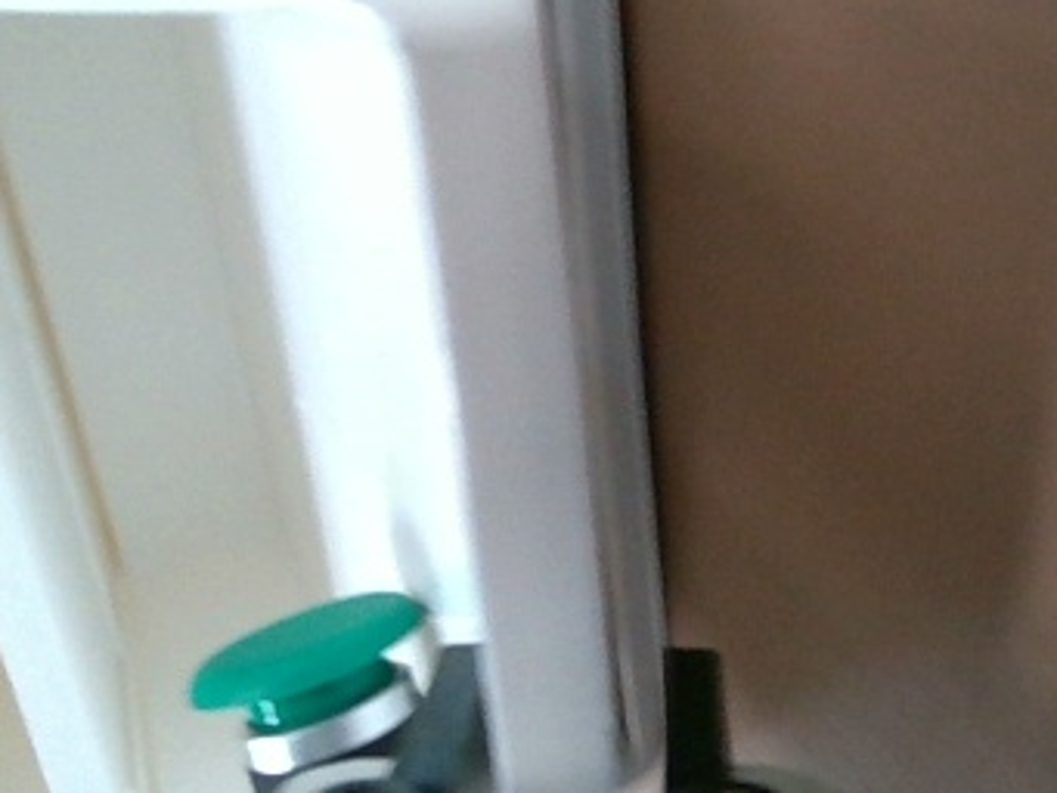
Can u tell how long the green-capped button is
3.6 cm
